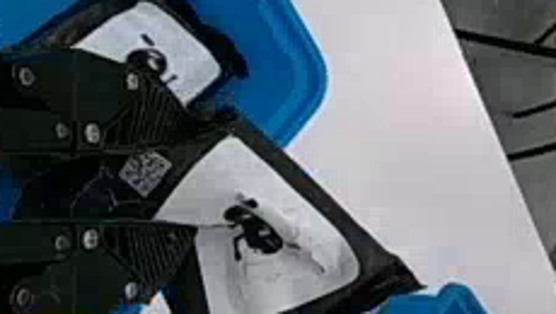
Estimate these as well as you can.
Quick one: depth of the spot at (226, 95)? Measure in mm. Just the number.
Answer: 328
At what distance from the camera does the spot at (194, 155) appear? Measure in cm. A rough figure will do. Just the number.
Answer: 17
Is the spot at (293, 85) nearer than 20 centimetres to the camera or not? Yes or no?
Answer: no
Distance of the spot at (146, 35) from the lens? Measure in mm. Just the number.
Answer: 295
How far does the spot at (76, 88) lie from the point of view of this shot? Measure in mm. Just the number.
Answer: 147
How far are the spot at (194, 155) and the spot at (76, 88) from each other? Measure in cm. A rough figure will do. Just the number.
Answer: 4
